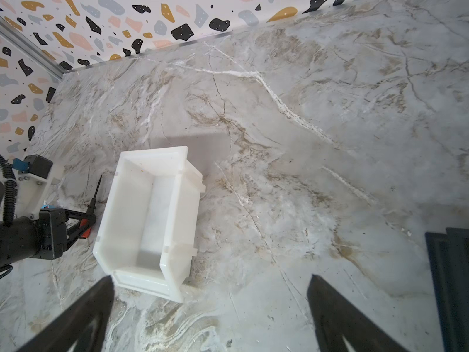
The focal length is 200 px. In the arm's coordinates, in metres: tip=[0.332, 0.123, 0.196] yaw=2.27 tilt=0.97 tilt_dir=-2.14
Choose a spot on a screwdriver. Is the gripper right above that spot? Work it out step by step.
Screwdriver: at (91, 207)
Where the gripper would land: (266, 279)
Error right in the image ≈ -0.326 m
Error up in the image ≈ 0.120 m
Image right, in the arm's axes = (cos(yaw), sin(yaw)) = (cos(2.27), sin(2.27)) = (-0.644, 0.765)
Image up, in the arm's axes = (-sin(yaw), cos(yaw)) = (-0.765, -0.644)
Move = error right * image right + error up * image up = -0.326 * (-0.644, 0.765) + 0.120 * (-0.765, -0.644) = (0.118, -0.327) m
Target = tip + move = (0.332, 0.123) + (0.118, -0.327) = (0.450, -0.204) m
Distance to move = sqrt(0.118^2 + (-0.327)^2) = 0.348 m
Lined up (within 0.02 m)? 0.348 >= 0.02, so no
